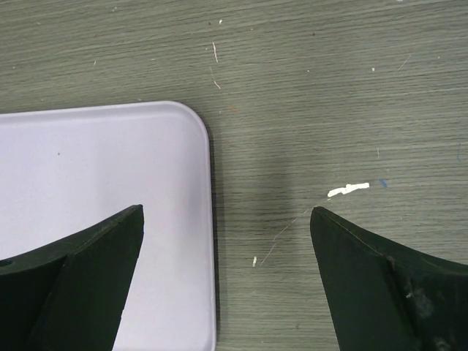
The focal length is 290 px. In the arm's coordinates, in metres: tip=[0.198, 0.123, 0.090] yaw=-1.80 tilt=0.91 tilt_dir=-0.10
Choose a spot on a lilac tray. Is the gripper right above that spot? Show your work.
Lilac tray: pixel (78, 164)
Going straight down, the gripper lands at: (244, 203)
Gap right in the picture: about -0.142 m
Gap up in the picture: about 0.033 m
Picture right, in the arm's axes = (cos(yaw), sin(yaw)) = (cos(-1.80), sin(-1.80)) = (-0.227, -0.974)
Picture up, in the arm's axes = (-sin(yaw), cos(yaw)) = (0.974, -0.227)
Move = gap right * picture right + gap up * picture up = -0.142 * (-0.227, -0.974) + 0.033 * (0.974, -0.227) = (0.064, 0.131) m
Goal = tip + move = (0.198, 0.123) + (0.064, 0.131) = (0.262, 0.254) m
Length of the move = sqrt(0.064^2 + 0.131^2) = 0.146 m
Lined up (within 0.02 m)? 0.146 >= 0.02, so no
